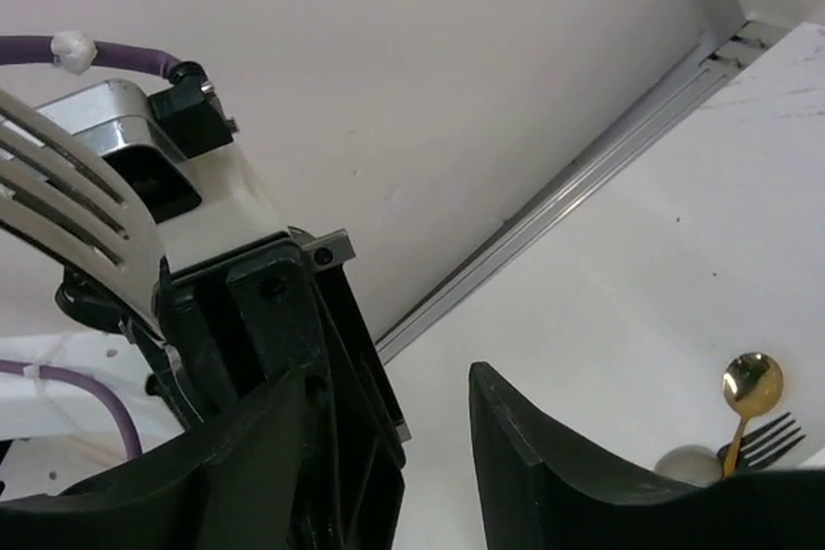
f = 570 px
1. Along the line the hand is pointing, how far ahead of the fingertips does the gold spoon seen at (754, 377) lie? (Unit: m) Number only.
0.135
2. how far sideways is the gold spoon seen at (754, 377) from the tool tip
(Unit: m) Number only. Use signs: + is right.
0.257
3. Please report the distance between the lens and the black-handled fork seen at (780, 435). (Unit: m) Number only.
0.389
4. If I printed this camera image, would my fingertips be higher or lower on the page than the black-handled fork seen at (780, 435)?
higher
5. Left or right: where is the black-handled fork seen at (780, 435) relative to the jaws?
right
